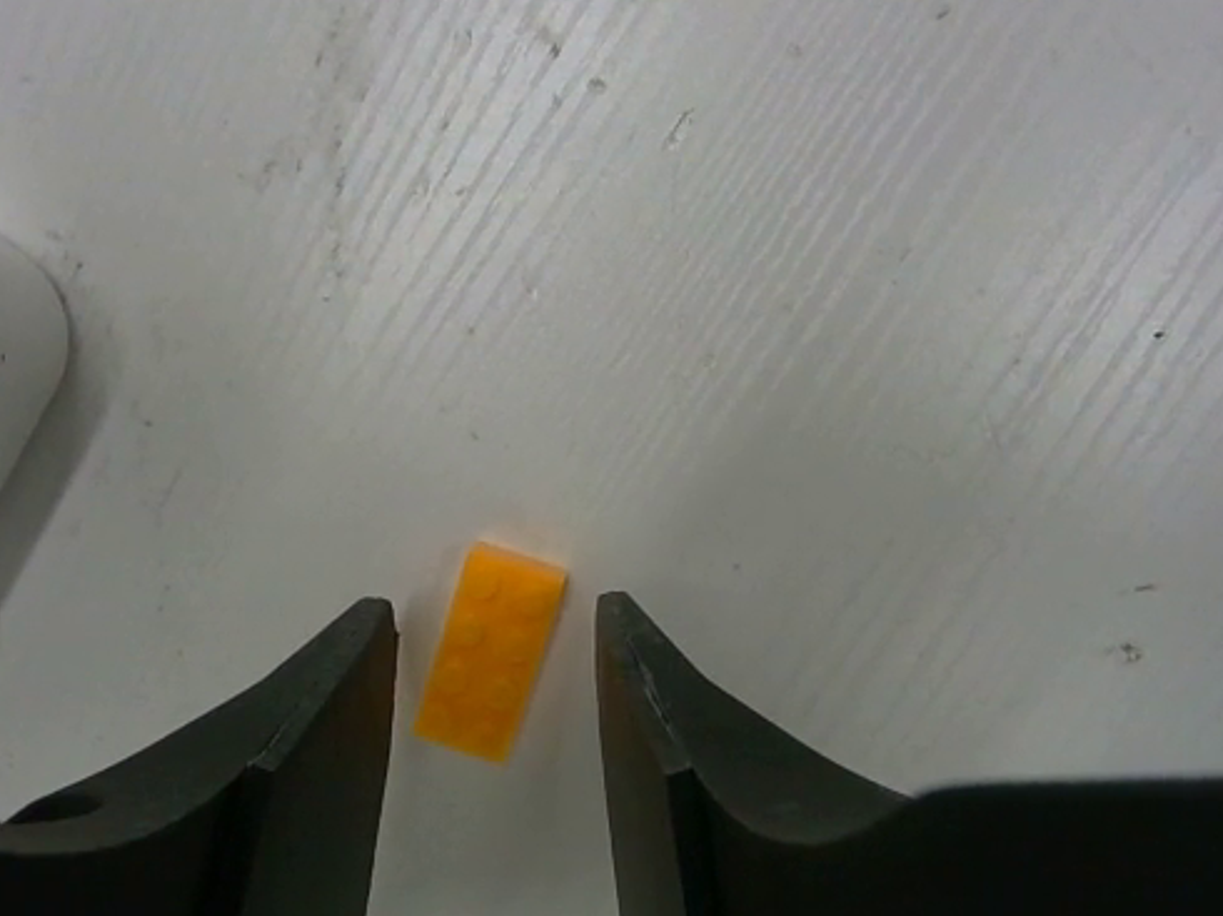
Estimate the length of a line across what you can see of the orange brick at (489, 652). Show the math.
Actual size ≈ 1.6 cm
Edges: (443, 637), (538, 668)
Size in pixels = √((538 − 443)² + (668 − 637)²) = 100 px
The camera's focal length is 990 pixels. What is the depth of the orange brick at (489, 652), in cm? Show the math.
Distance = focal length × actual size / size in pixels = 990 × 1.6 / 100 = 15.8 cm
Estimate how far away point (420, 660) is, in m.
0.167
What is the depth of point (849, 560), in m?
0.160
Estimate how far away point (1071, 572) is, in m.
0.158
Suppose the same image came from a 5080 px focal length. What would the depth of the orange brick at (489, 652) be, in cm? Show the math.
Distance = focal length × actual size / size in pixels = 5080 × 1.6 / 100 = 81.3 cm
